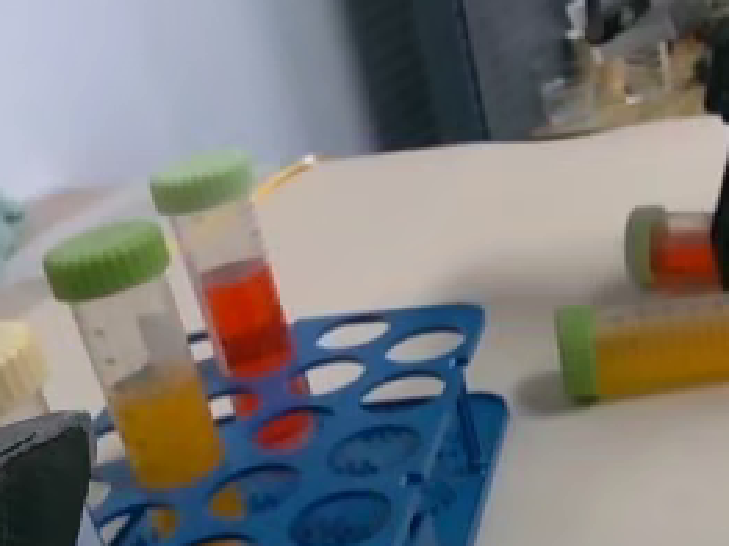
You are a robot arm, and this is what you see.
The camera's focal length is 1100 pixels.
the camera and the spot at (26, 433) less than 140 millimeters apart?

Yep.

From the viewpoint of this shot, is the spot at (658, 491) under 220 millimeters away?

Nope.

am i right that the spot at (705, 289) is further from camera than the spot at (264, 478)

Yep.

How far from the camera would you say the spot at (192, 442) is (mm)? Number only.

317

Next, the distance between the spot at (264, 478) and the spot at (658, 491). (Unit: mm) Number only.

121

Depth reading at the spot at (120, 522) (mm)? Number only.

308

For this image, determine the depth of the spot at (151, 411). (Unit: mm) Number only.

311

